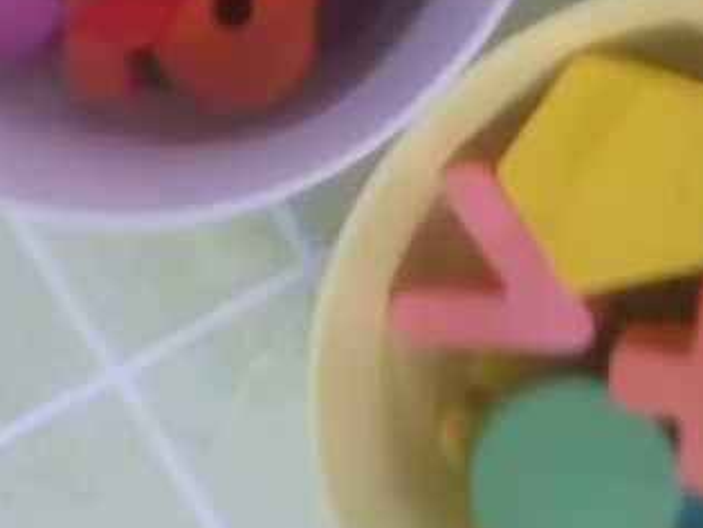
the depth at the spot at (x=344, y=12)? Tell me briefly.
Roughly 20.9cm from the viewpoint.
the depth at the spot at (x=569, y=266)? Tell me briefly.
Roughly 20.2cm from the viewpoint.
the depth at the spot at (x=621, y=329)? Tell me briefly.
Roughly 21.5cm from the viewpoint.
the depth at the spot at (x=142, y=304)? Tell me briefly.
Roughly 24.2cm from the viewpoint.
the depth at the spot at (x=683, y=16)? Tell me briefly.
Roughly 18.4cm from the viewpoint.
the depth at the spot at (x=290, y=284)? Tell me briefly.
Roughly 23.9cm from the viewpoint.
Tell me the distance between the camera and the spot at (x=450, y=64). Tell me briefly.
I'd say 17.4cm.
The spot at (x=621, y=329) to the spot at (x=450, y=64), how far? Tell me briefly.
Best guess: 6.2cm.
